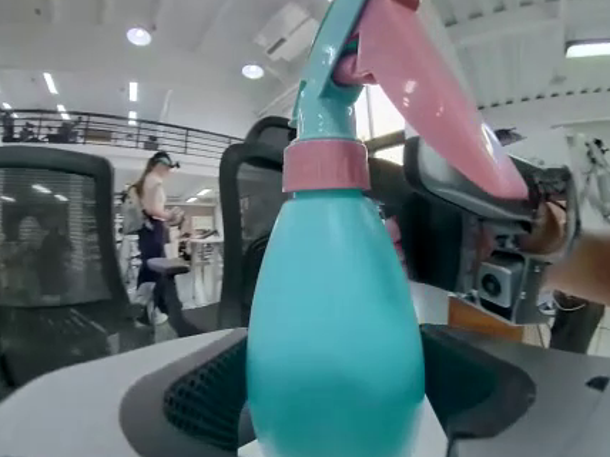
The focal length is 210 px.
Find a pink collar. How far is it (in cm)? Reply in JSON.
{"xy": [325, 164], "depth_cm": 9.4}
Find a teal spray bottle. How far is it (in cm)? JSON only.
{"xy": [334, 360], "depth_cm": 7.3}
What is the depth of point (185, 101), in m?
4.360
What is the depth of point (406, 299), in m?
0.092
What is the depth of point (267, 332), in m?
0.083
